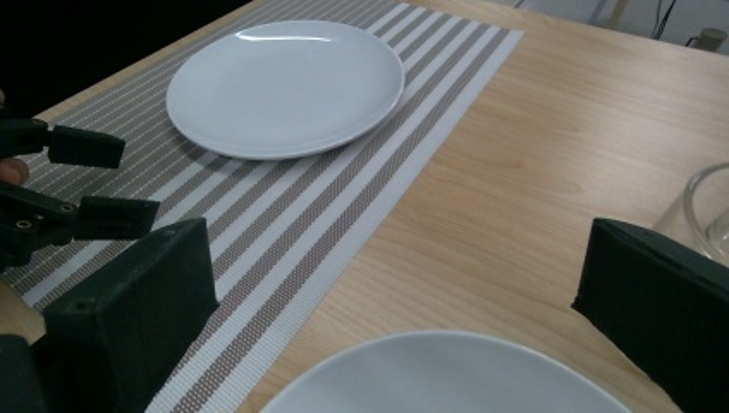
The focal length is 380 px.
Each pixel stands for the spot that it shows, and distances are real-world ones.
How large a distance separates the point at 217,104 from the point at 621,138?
0.331 m

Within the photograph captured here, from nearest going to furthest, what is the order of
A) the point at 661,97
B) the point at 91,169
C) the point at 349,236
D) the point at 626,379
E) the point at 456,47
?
the point at 626,379 < the point at 349,236 < the point at 91,169 < the point at 661,97 < the point at 456,47

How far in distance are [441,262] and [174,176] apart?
0.659ft

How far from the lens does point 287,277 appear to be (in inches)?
8.68

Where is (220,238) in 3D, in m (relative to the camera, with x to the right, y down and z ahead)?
(-0.091, 0.021, 0.240)

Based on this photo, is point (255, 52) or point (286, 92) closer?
point (286, 92)

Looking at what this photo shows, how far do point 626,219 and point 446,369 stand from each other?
0.164m

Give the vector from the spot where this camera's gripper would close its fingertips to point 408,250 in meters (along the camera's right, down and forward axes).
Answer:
(0.019, 0.021, 0.118)

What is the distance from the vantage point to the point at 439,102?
32.3 cm

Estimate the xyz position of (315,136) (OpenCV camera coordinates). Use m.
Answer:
(-0.038, -0.055, 0.296)

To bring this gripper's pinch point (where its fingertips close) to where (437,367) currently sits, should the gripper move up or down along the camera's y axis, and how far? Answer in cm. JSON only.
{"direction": "down", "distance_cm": 6.7}

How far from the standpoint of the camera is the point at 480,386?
0.167m

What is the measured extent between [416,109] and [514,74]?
10.7cm

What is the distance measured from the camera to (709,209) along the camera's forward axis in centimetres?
16.4

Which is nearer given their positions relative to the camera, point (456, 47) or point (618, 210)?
point (618, 210)

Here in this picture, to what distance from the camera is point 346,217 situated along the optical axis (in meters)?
0.247

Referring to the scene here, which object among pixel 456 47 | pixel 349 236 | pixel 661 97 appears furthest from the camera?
pixel 456 47

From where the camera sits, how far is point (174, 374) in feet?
0.615

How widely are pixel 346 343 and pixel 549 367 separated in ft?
0.315

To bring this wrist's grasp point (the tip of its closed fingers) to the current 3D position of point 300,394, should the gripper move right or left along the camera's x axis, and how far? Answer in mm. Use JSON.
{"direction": "left", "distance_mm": 36}

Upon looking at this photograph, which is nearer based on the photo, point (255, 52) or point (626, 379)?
point (626, 379)

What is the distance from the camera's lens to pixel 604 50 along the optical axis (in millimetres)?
369

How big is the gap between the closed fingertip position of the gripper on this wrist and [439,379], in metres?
0.095

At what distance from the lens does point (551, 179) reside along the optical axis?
26.3 centimetres

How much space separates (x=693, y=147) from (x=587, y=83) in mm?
98

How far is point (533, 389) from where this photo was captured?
16.2 cm

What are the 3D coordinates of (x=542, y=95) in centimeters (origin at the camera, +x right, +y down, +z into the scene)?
(15.7, -9.7, 32.6)
